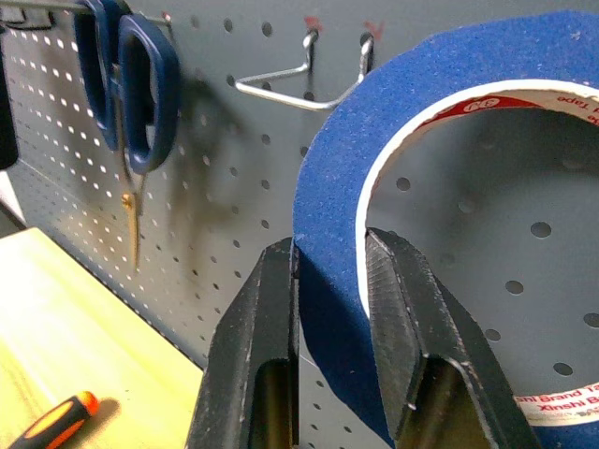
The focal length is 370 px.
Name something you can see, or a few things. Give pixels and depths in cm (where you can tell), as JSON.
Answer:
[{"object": "empty wire hook", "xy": [299, 79]}, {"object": "wide flat blue tape roll", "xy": [440, 149], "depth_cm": 13.0}]

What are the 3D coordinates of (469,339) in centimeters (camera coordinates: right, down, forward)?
(3.0, 2.0, 6.4)

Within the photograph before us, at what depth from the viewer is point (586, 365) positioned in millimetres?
130

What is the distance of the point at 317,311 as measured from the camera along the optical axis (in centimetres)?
9.4

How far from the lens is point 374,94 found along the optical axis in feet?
0.32

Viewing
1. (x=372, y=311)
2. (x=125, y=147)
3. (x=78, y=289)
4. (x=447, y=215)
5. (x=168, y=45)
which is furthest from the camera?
(x=78, y=289)

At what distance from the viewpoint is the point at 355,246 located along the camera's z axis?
0.310 feet

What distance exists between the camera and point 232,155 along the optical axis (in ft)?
0.66

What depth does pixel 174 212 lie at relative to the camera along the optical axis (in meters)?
0.26

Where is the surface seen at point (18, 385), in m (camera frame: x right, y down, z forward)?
(-0.261, 0.149, 0.338)

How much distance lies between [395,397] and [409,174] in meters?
0.09

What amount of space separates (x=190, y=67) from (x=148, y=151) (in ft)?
0.18

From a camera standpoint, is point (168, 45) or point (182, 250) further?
point (182, 250)

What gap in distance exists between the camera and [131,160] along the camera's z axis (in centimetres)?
21.3

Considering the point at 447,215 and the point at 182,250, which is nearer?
the point at 447,215

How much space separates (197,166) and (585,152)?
18.8 cm

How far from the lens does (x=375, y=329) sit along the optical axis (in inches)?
3.16

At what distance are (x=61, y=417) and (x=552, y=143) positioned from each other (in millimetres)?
359
